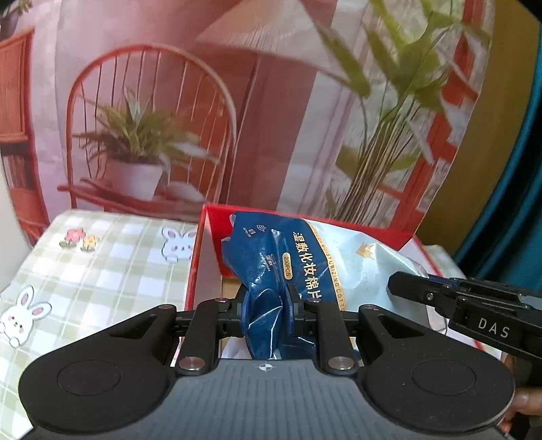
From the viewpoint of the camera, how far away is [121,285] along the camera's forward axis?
1.025 ft

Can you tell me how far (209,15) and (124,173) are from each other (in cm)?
38.2

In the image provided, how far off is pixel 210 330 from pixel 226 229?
234 mm

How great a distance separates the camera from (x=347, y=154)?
494mm

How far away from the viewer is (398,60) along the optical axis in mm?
365

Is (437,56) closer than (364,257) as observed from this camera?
No

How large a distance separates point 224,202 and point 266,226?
1.317 ft

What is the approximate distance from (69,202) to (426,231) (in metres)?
1.02

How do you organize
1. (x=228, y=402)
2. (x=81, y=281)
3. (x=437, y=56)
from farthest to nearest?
(x=437, y=56), (x=81, y=281), (x=228, y=402)

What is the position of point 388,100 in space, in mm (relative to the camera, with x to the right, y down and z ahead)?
(247, -258, 419)

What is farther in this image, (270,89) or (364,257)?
(270,89)

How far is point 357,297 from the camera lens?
0.17 metres

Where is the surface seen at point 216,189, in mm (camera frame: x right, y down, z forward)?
(-108, -86, 539)

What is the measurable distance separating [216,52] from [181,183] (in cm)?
28.6

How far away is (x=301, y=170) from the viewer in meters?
0.52

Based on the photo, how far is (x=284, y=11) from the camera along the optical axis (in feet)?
1.05

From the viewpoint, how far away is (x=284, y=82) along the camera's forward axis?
40.7 cm

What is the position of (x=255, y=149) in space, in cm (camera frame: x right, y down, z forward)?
(-2.1, -15.8, 48.9)

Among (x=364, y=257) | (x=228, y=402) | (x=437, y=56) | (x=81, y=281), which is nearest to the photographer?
(x=228, y=402)

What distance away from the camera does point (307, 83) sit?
407 mm

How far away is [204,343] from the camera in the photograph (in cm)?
6.8

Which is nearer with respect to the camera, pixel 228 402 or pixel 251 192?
pixel 228 402

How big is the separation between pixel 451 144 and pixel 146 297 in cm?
69.5
